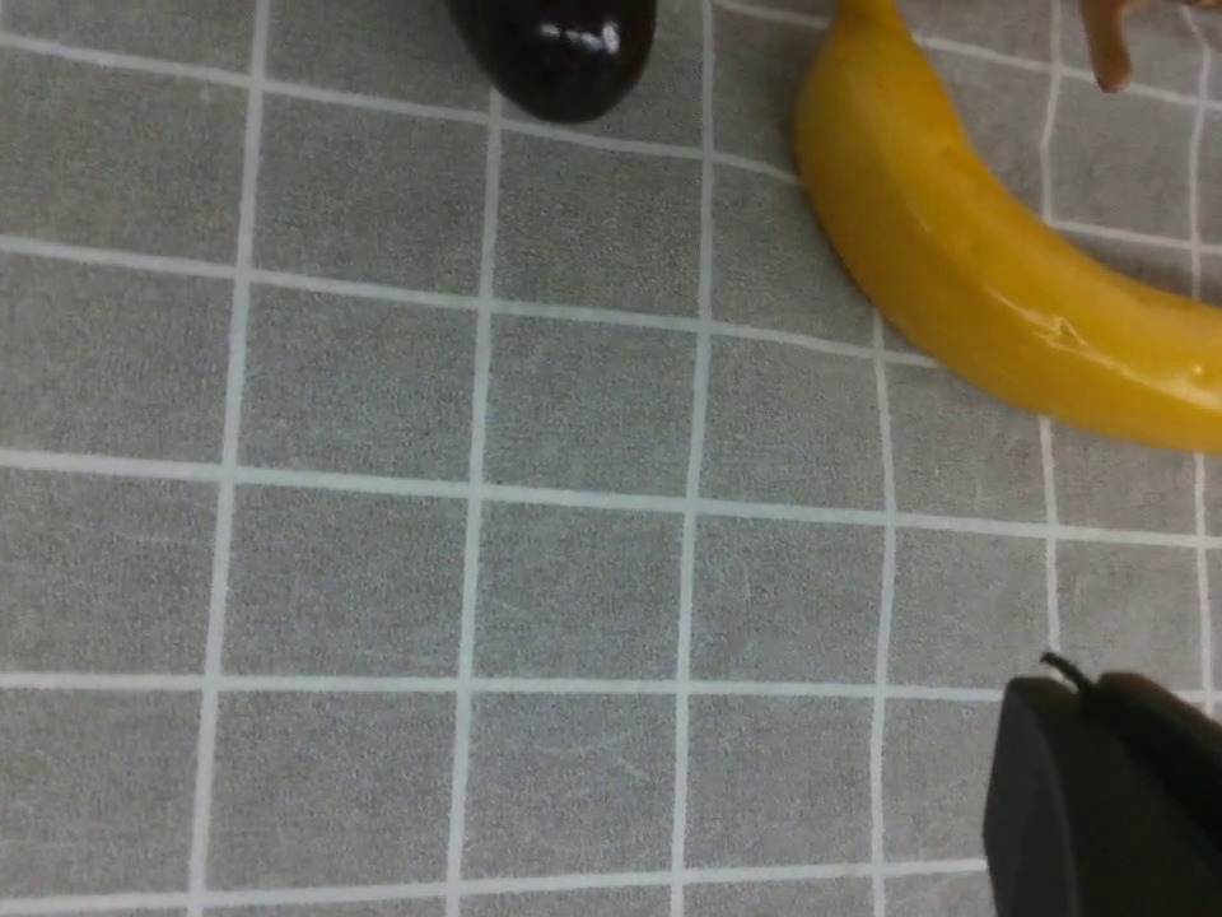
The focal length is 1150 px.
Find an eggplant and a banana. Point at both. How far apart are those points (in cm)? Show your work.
Eggplant: at (556, 45), depth ~ 22.4 cm
Banana: at (1029, 306), depth ~ 25.8 cm
Gap across the image ~ 11.3 cm
Depth gap = 25.8 - 22.4 = 3.4 cm
Straight-line distance = sqrt(gap across the image**2 + depth gap**2) = sqrt(11.3**2 + 3.4**2) = 11.8 cm
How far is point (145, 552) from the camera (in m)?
0.222
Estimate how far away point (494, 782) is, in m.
0.239
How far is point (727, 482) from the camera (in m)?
0.268
